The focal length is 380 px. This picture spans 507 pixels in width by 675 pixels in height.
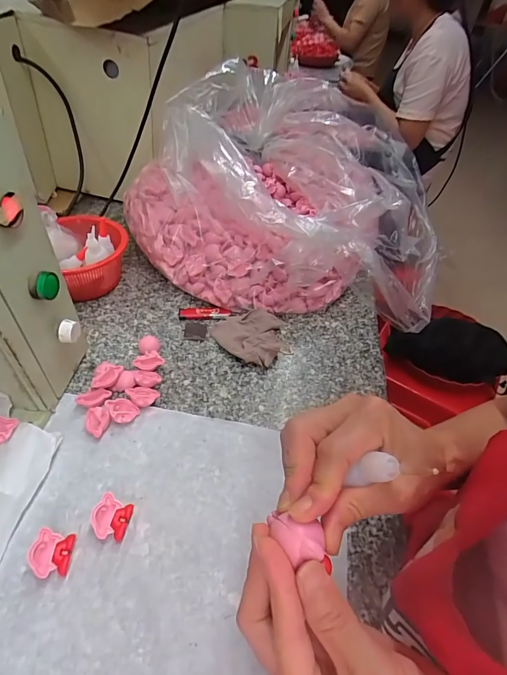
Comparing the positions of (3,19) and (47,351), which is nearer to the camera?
(47,351)

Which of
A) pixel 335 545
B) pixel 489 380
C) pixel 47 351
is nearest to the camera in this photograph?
pixel 335 545

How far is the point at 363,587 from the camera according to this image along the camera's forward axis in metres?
0.336

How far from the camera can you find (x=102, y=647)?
0.294m

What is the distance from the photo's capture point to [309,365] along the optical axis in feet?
1.681

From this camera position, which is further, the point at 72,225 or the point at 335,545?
the point at 72,225

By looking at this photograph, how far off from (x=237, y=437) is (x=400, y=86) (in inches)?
49.11

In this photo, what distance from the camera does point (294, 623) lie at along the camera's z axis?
0.583ft

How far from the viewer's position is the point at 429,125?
3.839 ft

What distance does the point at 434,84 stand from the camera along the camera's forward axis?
108.2cm

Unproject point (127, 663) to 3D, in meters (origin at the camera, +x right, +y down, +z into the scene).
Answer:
(-0.095, 0.247, 0.288)

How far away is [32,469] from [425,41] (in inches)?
53.88

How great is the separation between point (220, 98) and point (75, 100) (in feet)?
0.832

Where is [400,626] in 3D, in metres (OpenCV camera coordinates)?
(0.086, 0.169, 0.222)

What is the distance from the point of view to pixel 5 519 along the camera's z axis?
34.6cm

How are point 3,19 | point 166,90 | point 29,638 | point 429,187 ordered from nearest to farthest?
point 29,638 → point 3,19 → point 166,90 → point 429,187

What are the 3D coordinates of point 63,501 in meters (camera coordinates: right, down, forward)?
(-0.183, 0.159, 0.367)

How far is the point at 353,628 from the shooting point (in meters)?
0.175

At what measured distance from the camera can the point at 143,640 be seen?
298 millimetres

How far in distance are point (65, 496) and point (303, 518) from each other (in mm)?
278

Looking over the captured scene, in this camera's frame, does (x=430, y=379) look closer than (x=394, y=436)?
No

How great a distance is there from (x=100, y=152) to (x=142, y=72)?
0.598 ft

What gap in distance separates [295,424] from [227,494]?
0.192m
